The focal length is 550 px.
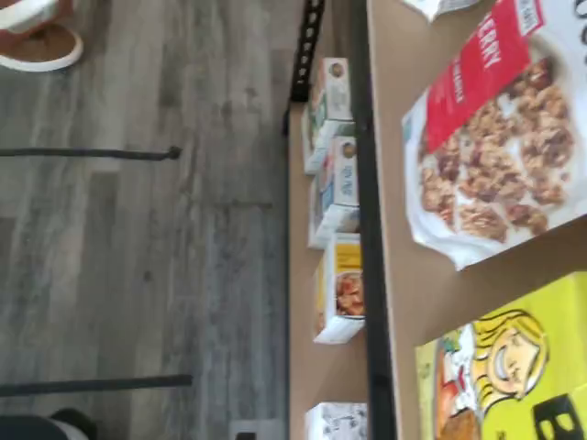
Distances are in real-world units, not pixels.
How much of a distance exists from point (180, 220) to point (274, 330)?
0.294 meters

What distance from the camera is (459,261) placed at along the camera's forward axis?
1.154 feet

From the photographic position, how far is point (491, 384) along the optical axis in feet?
0.781

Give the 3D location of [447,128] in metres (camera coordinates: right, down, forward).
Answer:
(0.083, -0.058, 0.317)

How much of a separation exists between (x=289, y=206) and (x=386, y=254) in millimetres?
754

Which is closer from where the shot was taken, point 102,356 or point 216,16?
point 102,356

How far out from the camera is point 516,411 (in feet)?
0.712

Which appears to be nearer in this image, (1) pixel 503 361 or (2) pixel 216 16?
(1) pixel 503 361

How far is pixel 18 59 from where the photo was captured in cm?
118.0

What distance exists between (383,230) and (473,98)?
0.106 metres

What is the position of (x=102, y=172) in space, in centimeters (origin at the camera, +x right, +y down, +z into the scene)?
(-40.9, -11.8, 114.2)

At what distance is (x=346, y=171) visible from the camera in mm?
891

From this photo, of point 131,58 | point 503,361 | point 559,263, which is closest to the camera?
point 503,361

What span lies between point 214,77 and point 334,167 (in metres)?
0.510

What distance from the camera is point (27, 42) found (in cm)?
119.9

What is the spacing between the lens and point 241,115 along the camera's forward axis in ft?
4.041

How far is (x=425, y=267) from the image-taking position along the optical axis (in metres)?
0.354

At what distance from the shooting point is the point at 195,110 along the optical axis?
1.223 metres

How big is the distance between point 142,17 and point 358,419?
3.401 ft

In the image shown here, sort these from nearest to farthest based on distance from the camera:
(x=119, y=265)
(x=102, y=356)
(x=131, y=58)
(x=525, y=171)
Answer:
(x=525, y=171)
(x=102, y=356)
(x=119, y=265)
(x=131, y=58)

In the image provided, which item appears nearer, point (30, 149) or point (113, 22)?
point (30, 149)

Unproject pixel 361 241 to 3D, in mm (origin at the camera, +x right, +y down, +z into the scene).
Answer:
(46, 9, 420)

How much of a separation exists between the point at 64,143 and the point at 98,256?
26.6 cm
